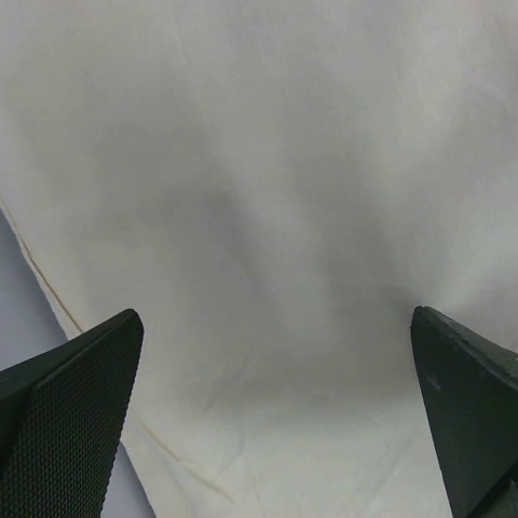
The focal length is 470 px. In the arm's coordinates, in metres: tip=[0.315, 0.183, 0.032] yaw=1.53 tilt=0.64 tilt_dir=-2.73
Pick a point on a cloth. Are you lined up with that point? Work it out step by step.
Cloth: pixel (280, 169)
Going straight down, the gripper lands at: (288, 296)
Offset right in the picture ~ -0.003 m
Offset up in the picture ~ 0.045 m
Picture right, in the arm's axes = (cos(yaw), sin(yaw)) = (cos(1.53), sin(1.53)) = (0.041, 0.999)
Picture up, in the arm's axes = (-sin(yaw), cos(yaw)) = (-0.999, 0.041)
Move = offset right * picture right + offset up * picture up = -0.003 * (0.041, 0.999) + 0.045 * (-0.999, 0.041) = (-0.045, -0.001) m
Goal = tip + move = (0.315, 0.183) + (-0.045, -0.001) = (0.270, 0.182) m
Distance to move = sqrt((-0.045)**2 + (-0.001)**2) = 0.045 m
Lined up (within 0.02 m)? 0.045 >= 0.02, so no
